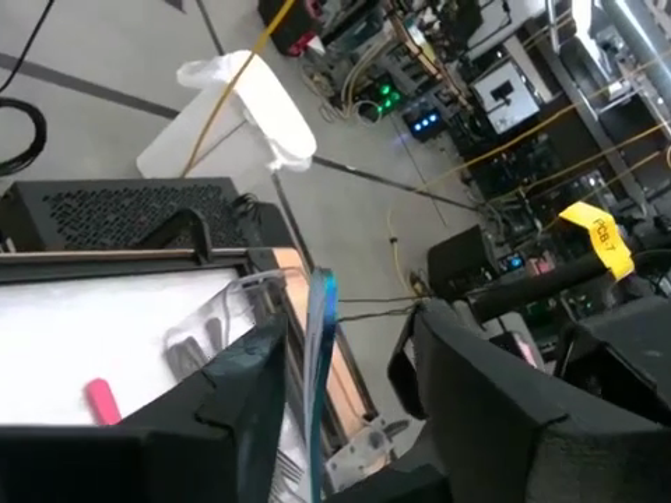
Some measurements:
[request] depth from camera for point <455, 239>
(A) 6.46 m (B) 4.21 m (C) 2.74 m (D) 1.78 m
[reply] B
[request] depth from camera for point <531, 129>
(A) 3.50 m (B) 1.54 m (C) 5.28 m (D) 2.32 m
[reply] C
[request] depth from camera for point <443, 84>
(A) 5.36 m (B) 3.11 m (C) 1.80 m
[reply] A
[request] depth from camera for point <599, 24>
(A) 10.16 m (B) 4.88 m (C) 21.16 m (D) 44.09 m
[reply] B
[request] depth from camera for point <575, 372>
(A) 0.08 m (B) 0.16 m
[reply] B
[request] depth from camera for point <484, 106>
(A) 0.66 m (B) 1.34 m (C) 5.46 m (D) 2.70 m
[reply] C
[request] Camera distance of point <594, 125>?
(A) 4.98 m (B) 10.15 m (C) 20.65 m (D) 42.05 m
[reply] A
